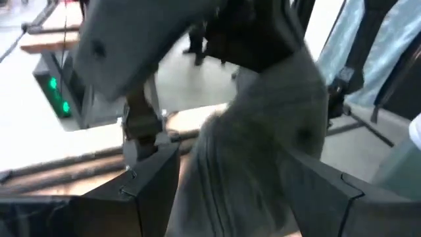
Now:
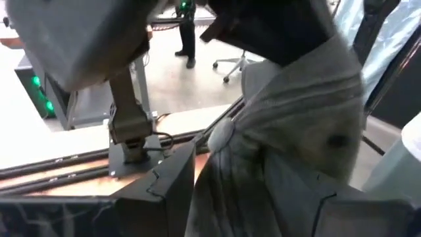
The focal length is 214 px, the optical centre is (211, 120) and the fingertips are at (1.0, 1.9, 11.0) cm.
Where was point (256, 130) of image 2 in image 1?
[237, 126]
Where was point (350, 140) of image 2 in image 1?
[314, 134]
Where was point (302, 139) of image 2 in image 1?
[276, 132]
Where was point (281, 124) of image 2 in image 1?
[258, 121]
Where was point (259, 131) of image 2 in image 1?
[240, 128]
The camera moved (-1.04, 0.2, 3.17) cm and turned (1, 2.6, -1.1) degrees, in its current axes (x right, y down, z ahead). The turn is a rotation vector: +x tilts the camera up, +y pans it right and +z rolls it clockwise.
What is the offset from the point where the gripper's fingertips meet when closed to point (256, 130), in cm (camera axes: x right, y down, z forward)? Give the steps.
Same point in image 1: (237, 126)
Lens distortion: small
Without the rotation = (237, 126) rotated by (-1, -2.6, 1.1) degrees = (227, 130)
Disparity in x = 227 - 256 = -29 px
Pixels from centre = 227 - 211 = 16 px
Depth = (focal length * move right - pixels from centre * move ahead) / disparity = (214 * (-1.04) - 16 * 3.17) / (-29) = (-222.56 - 50.72) / (-29) = -273.28 / (-29) = 9.4 cm
Right of the camera = (x - centre x) * depth / focal length = (256 - 211) * 9.4 / 214 = 2.0 cm
Down from the camera = (y - centre y) * depth / focal length = (130 - 120) * 9.4 / 214 = 0.4 cm
Offset = (right, down, depth) - fingertips = (2.0, 0.4, 9.4) - (1.0, 1.9, 11.0) = (1.0, -1.5, -1.6) cm
Between the fingers? no
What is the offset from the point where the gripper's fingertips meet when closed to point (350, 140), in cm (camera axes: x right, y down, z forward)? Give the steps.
Same point in image 1: (314, 134)
Lens distortion: small
Without the rotation = (314, 134) rotated by (-1, -2.6, 1.1) degrees = (302, 139)
Disparity in x = 302 - 350 = -48 px
Pixels from centre = 302 - 211 = 91 px
Depth = (focal length * move right - pixels from centre * move ahead) / disparity = (214 * (-1.04) - 91 * 3.17) / (-48) = (-222.56 - 288.47) / (-48) = -511.03 / (-48) = 10.6 cm
Right of the camera = (x - centre x) * depth / focal length = (350 - 211) * 10.6 / 214 = 6.9 cm
Down from the camera = (y - centre y) * depth / focal length = (140 - 120) * 10.6 / 214 = 1.0 cm
Offset = (right, down, depth) - fingertips = (6.9, 1.0, 10.6) - (1.0, 1.9, 11.0) = (5.9, -0.9, -0.4) cm
Between the fingers? no
